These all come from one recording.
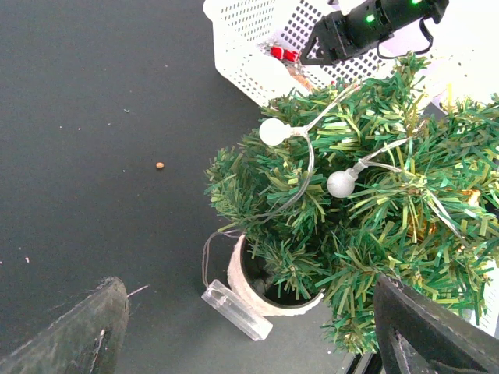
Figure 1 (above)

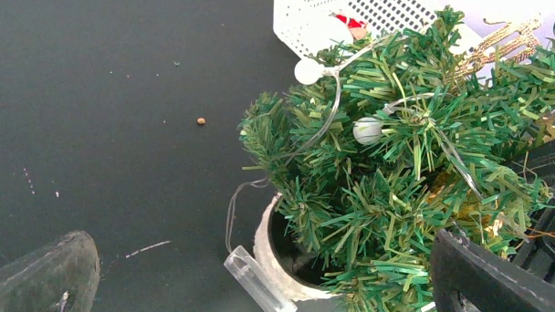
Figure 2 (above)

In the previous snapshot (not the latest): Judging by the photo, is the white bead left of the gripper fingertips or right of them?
Right
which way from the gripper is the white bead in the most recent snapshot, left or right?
Right
